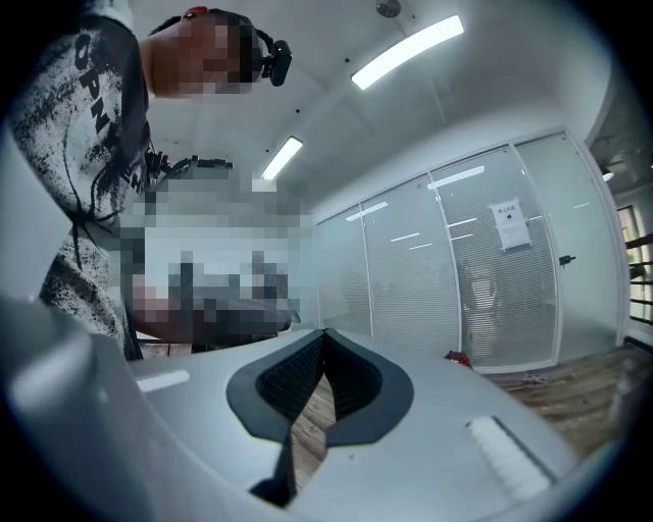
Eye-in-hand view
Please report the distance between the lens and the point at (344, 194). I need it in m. Looks like 2.514 meters.
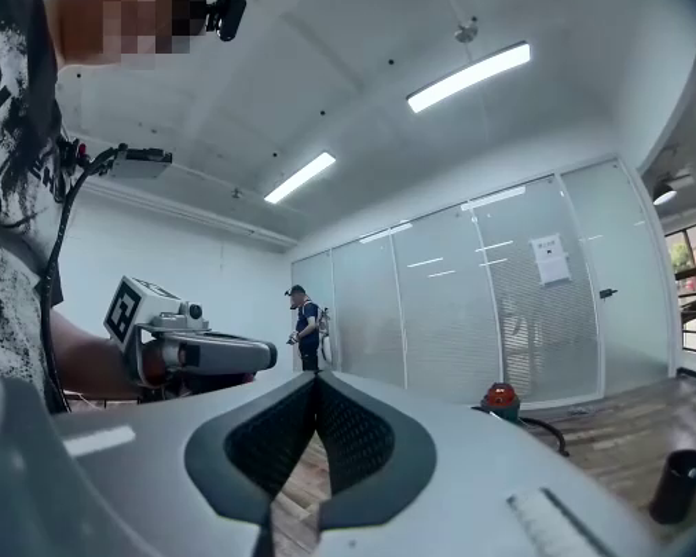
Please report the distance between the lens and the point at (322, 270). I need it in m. Looks like 3.437 meters.
